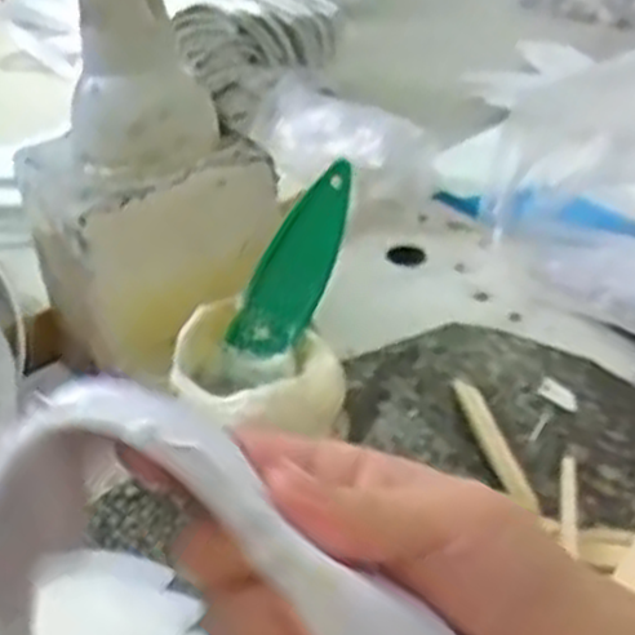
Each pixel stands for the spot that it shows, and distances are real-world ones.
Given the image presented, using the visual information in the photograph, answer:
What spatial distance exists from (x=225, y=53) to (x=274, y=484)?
1.974 feet

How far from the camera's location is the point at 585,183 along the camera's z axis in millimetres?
684

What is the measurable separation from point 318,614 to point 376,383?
32.0cm

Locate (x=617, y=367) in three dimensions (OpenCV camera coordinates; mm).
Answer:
(167, 28, 583)

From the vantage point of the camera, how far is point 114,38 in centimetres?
46.7

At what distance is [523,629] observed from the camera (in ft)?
0.804

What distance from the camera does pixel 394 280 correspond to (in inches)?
25.66

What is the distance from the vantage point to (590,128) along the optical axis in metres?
0.666

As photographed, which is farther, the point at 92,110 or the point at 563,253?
the point at 563,253

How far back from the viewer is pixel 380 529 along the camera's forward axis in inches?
9.37

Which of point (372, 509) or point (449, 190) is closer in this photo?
point (372, 509)

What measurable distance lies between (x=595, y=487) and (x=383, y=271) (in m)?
0.227

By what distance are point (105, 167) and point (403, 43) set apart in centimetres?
55.7

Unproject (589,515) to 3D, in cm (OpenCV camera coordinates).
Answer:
(12.1, 8.8, 46.1)

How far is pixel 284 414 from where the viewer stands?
43.1 cm

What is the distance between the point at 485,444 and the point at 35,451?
1.011ft

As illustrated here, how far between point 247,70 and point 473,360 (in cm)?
35.8

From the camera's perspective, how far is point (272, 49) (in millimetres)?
803

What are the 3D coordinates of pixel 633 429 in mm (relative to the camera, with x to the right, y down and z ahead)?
(153, 54, 505)

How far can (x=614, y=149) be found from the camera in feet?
2.215

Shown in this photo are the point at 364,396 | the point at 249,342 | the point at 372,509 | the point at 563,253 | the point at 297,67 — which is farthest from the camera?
the point at 297,67

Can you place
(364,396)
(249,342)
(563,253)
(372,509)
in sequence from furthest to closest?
(563,253) > (364,396) > (249,342) > (372,509)
